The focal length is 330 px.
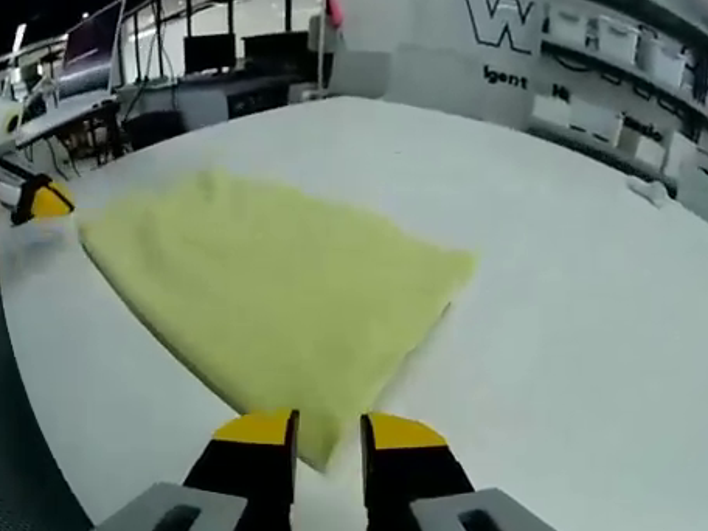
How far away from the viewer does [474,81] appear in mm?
2204

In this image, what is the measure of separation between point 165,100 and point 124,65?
409.1 centimetres

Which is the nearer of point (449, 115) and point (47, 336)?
point (47, 336)

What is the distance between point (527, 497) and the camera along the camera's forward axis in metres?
0.125

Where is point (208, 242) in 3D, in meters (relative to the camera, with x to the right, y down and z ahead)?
(-0.137, -0.021, 0.288)

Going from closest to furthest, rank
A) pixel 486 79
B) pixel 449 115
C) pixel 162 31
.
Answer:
pixel 449 115
pixel 486 79
pixel 162 31

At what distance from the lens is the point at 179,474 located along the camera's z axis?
0.125 m

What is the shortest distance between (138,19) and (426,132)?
661.6 centimetres

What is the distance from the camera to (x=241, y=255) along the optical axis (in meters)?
0.275

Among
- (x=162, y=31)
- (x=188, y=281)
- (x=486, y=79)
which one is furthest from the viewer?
(x=162, y=31)

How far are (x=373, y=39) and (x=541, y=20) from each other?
4.370 ft

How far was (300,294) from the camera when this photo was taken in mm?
242

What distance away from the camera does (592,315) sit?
0.240 m

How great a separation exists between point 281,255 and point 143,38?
21.644ft

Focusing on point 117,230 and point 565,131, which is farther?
point 565,131

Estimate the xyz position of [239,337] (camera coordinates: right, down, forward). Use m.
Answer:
(-0.074, 0.048, 0.202)

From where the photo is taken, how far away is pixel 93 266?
0.819 ft

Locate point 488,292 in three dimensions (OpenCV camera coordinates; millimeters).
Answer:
(113, 23, 260)

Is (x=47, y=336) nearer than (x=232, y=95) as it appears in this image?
Yes

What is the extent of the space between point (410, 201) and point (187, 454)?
0.347 metres

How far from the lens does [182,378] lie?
17.3 cm

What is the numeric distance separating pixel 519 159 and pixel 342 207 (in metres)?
0.485

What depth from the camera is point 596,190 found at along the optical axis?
541 mm
